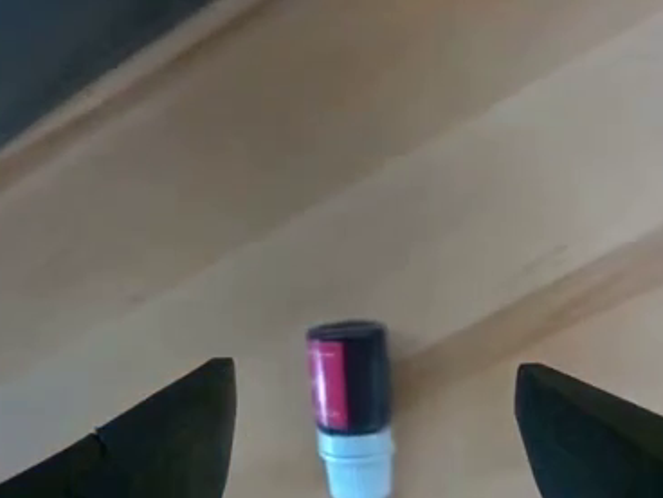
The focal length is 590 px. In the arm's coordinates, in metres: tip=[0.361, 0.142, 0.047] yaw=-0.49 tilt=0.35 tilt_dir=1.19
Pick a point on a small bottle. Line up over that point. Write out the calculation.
Small bottle: pixel (348, 361)
Where the gripper would land: (373, 368)
Offset right in the image ≈ -0.006 m
Offset up in the image ≈ 0.001 m
Image right, in the arm's axes = (cos(yaw), sin(yaw)) = (cos(-0.49), sin(-0.49)) = (0.882, -0.471)
Image up, in the arm's axes = (-sin(yaw), cos(yaw)) = (0.471, 0.882)
Move = offset right × image right + offset up × image up = -0.006 × (0.882, -0.471) + 0.001 × (0.471, 0.882) = (-0.005, 0.004) m
New position = tip + move = (0.361, 0.142) + (-0.005, 0.004) = (0.356, 0.146) m
Distance to move = √((-0.005)² + 0.004²) = 0.006 m
Lined up to begin with (within 0.02 m)? 0.006 < 0.02, so yes
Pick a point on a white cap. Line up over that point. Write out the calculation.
White cap: pixel (357, 455)
Where the gripper would land: (373, 368)
Offset right in the image ≈ -0.004 m
Offset up in the image ≈ -0.020 m
Image right, in the arm's axes = (cos(yaw), sin(yaw)) = (cos(-0.49), sin(-0.49)) = (0.882, -0.471)
Image up, in the arm's axes = (-sin(yaw), cos(yaw)) = (0.471, 0.882)
Move = offset right × image right + offset up × image up = -0.004 × (0.882, -0.471) + (-0.020) × (0.471, 0.882) = (-0.013, -0.016) m
New position = tip + move = (0.361, 0.142) + (-0.013, -0.016) = (0.348, 0.126) m
Distance to move = √((-0.013)² + (-0.016)²) = 0.021 m
Lined up to begin with (within 0.02 m)? 0.021 ≥ 0.02, so no
